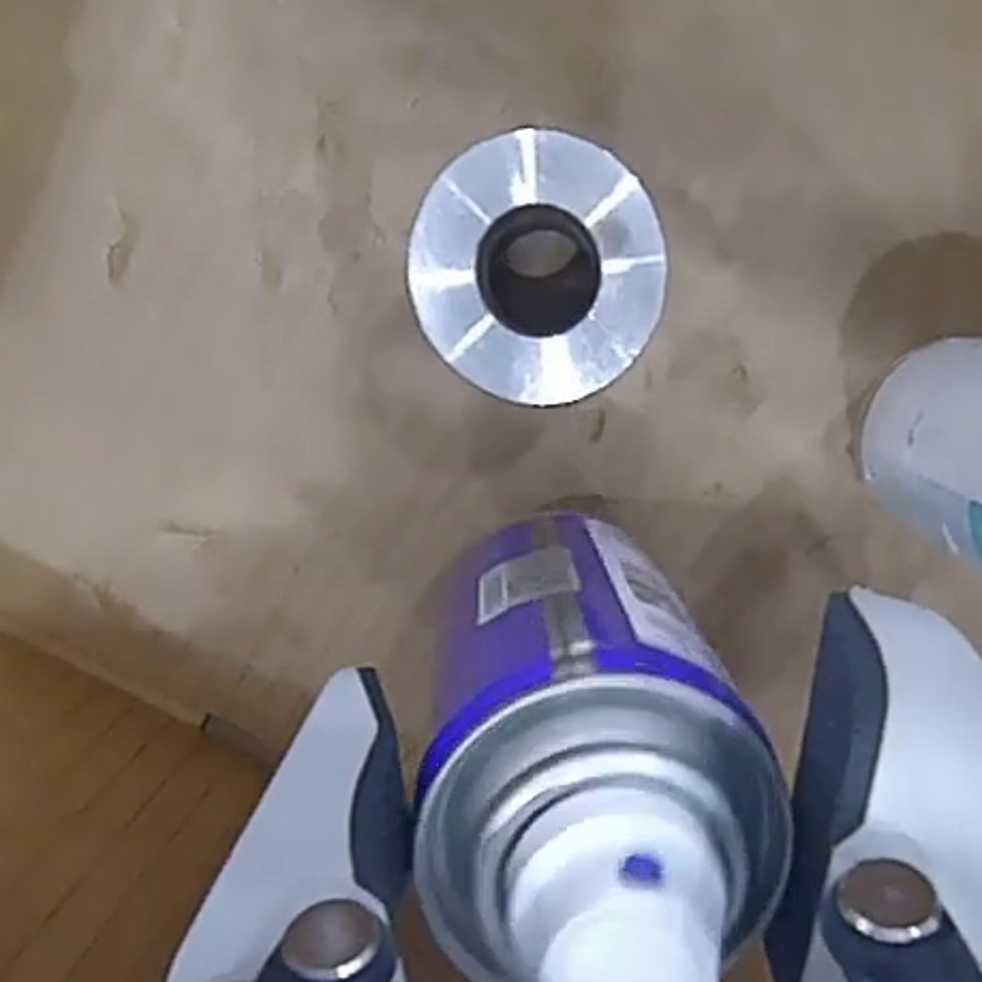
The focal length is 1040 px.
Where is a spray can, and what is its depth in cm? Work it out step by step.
Pixel: (597, 799)
Opposite edges: (427, 753), (788, 803)
Apparent size = √((788 - 427)² + (803 - 753)²) = 364 px
True size ≈ 3.7 cm
Distance = focal length × true size / apparent size = 1040 × 3.7 / 364 = 10.6 cm
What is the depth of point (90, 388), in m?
0.21
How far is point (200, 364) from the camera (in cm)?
21.2
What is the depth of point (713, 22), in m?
0.20
